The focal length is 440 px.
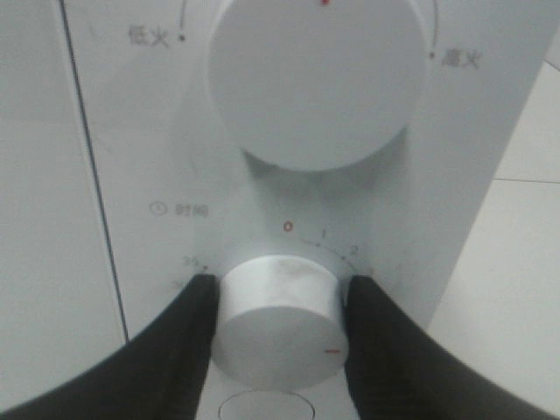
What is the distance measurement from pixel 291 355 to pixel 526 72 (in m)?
0.085

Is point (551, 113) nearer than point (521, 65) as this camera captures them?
No

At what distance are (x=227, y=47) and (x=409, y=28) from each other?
0.095 ft

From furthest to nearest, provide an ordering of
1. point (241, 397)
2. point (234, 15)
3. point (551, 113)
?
point (551, 113), point (241, 397), point (234, 15)

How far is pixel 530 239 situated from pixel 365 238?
289 millimetres

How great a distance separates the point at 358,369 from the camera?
101 mm

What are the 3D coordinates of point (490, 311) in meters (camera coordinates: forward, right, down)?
(0.278, 0.132, 0.074)

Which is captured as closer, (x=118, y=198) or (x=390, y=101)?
(x=390, y=101)

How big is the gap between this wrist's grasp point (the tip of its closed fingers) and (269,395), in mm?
54

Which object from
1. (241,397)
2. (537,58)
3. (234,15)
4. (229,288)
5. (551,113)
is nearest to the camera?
(234,15)

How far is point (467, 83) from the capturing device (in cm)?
9.2

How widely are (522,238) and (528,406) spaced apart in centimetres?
31.9

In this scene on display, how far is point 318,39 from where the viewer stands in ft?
0.229

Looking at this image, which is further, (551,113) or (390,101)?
(551,113)

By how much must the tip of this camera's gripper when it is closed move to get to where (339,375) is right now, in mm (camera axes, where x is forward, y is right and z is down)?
(28, 20, 30)

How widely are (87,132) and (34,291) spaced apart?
0.057 metres

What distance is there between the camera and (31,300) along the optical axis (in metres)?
0.127

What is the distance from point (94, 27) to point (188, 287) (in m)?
0.059

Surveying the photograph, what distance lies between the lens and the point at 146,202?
0.355 ft

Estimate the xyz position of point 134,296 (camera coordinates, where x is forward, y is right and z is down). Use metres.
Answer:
(0.127, -0.042, 0.030)

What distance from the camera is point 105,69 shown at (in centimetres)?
8.9

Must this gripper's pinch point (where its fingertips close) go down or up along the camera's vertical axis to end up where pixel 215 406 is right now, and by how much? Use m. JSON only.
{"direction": "down", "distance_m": 0.046}

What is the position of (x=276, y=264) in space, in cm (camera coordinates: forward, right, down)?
(11.6, -0.1, 1.9)

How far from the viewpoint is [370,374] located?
93 millimetres

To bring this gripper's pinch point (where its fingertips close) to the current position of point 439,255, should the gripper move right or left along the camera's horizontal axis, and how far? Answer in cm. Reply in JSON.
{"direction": "right", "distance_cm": 4.3}

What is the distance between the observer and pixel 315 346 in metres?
0.112

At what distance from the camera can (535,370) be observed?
0.245 metres
